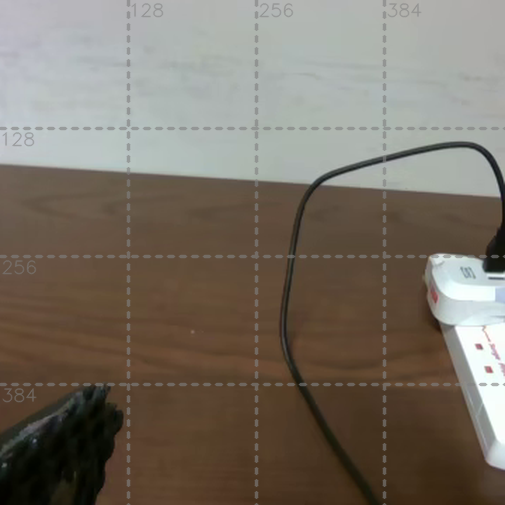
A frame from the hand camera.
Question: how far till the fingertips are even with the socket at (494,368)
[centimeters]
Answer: 17.2

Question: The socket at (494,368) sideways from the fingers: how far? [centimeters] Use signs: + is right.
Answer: 11.4

